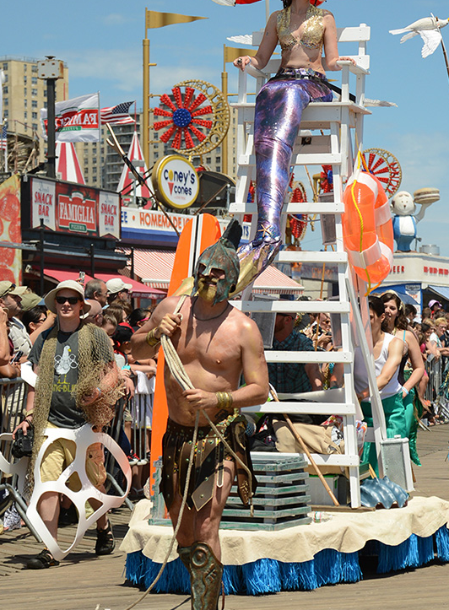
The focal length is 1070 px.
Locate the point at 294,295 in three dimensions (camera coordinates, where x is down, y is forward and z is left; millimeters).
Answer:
(-252, 28923, -1913)

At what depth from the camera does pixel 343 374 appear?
7.08 m

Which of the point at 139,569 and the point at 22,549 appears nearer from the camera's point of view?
the point at 139,569

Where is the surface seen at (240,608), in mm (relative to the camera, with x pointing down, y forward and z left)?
(1663, 5894, -86)

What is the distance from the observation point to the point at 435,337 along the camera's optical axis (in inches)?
753

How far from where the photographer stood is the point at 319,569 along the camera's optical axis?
21.2ft

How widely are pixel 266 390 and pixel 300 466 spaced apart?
1.64 m

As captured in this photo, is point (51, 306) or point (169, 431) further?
point (51, 306)

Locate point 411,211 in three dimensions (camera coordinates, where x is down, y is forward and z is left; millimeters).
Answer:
(-3352, 37958, -6692)

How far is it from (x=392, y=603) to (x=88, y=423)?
260 cm

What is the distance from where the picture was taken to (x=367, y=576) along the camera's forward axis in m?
6.83

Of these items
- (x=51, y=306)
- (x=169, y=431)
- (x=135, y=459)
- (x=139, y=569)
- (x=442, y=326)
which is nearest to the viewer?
(x=169, y=431)

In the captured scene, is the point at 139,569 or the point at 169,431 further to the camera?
the point at 139,569

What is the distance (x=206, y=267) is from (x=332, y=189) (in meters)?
2.55

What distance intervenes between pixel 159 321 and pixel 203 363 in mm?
311

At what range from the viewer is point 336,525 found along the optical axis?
652 centimetres

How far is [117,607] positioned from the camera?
597cm

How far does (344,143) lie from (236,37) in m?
1.45

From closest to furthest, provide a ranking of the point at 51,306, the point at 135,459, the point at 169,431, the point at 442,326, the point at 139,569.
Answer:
the point at 169,431, the point at 139,569, the point at 51,306, the point at 135,459, the point at 442,326

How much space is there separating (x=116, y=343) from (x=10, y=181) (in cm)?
1425

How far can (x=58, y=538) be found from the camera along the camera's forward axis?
8.26m

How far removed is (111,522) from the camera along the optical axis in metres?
9.03

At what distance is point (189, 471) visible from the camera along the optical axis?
502cm
